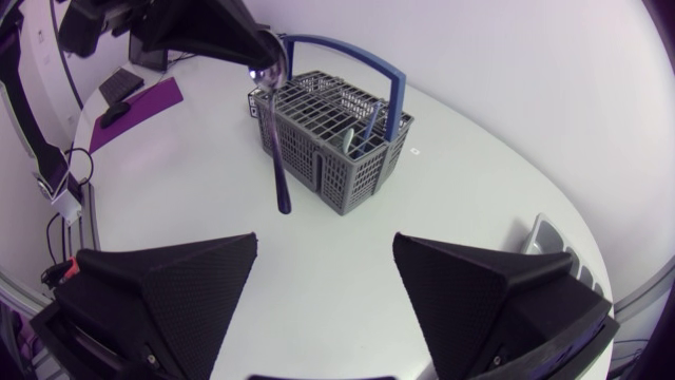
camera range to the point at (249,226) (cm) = 34.1
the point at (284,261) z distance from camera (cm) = 30.9
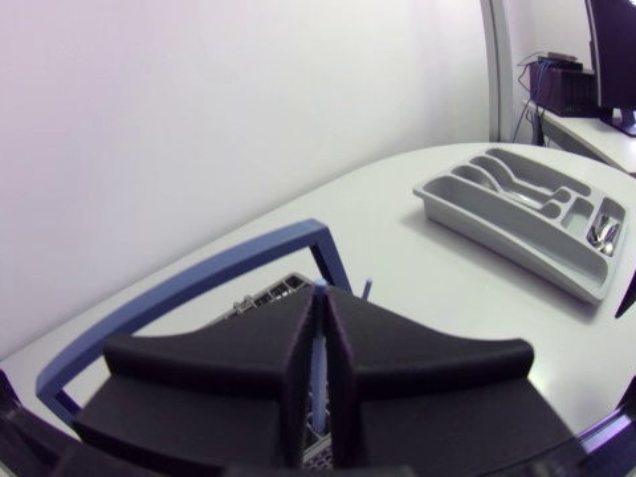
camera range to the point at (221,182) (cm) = 57.2
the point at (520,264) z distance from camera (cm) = 36.0
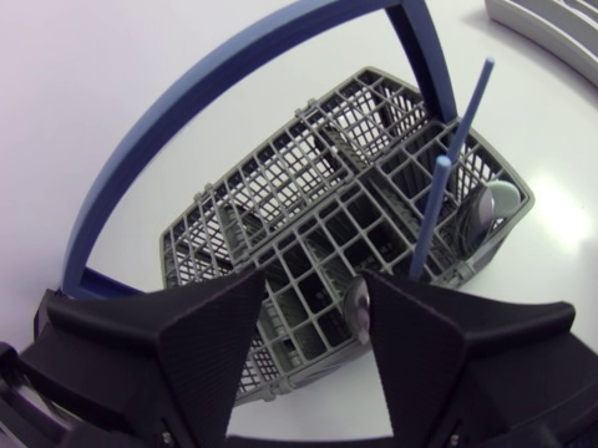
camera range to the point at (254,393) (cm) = 12.7
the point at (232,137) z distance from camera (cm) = 42.3
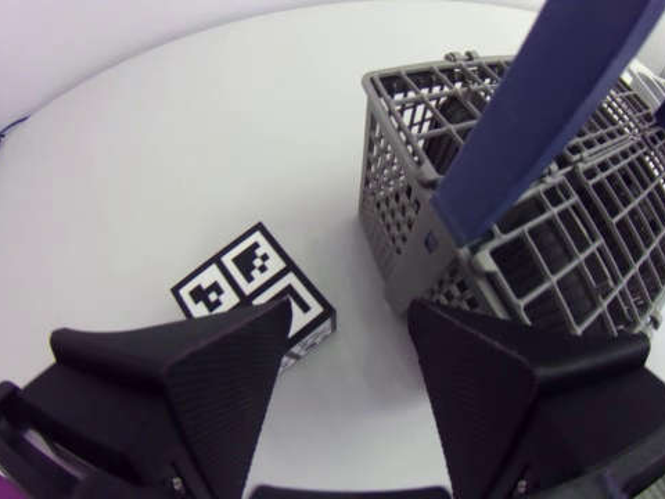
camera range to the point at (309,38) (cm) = 31.9
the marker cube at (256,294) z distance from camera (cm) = 14.2
